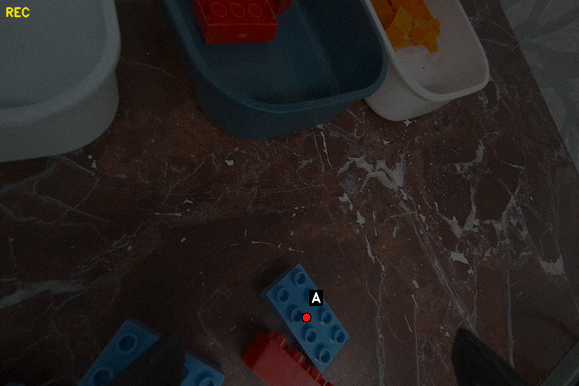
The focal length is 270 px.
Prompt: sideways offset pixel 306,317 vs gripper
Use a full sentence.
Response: For the fingers to line up with pixel 306,317, the hand should shift 0.6 cm to the left.

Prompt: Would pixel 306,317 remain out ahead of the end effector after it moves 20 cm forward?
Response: no

